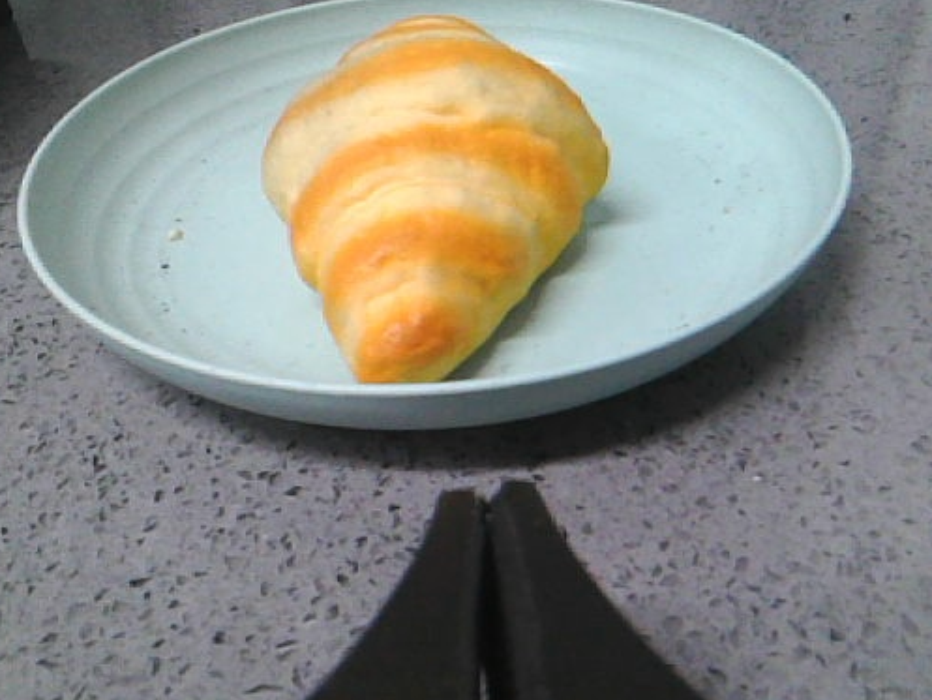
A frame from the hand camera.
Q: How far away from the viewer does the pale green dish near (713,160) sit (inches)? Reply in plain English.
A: The estimated depth of the pale green dish near (713,160) from the camera is 10.3 inches.
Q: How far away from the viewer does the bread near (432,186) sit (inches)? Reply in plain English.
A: The estimated depth of the bread near (432,186) from the camera is 7.6 inches.
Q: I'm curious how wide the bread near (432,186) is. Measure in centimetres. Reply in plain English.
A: The span of the bread near (432,186) from edge to edge is 7.4 centimetres.
